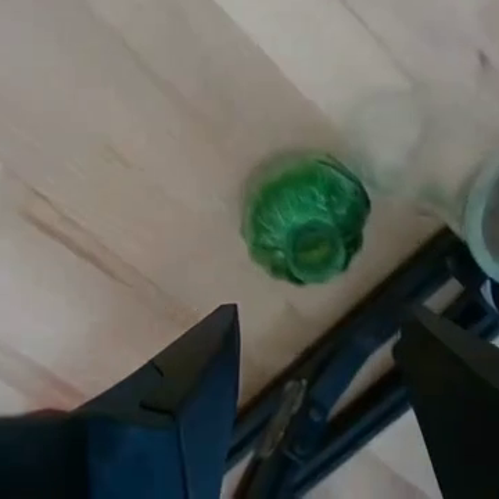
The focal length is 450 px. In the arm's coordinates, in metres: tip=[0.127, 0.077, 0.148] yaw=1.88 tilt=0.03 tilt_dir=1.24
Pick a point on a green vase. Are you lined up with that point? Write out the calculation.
Green vase: pixel (308, 221)
Spot straight below the gripper: (305, 210)
Offset right in the image ≈ 0.001 m
Offset up in the image ≈ -0.003 m
Image right, in the arm's axes = (cos(yaw), sin(yaw)) = (cos(1.88), sin(1.88)) = (-0.304, 0.953)
Image up, in the arm's axes = (-sin(yaw), cos(yaw)) = (-0.953, -0.304)
Move = offset right · image right + offset up · image up = 0.001 · (-0.304, 0.953) + (-0.003) · (-0.953, -0.304) = (0.003, 0.002) m
Goal = tip + move = (0.127, 0.077) + (0.003, 0.002) = (0.130, 0.079) m
Length of the move = √(0.003² + 0.002²) = 0.004 m
Lined up (within 0.02 m)? 0.004 < 0.02, so yes
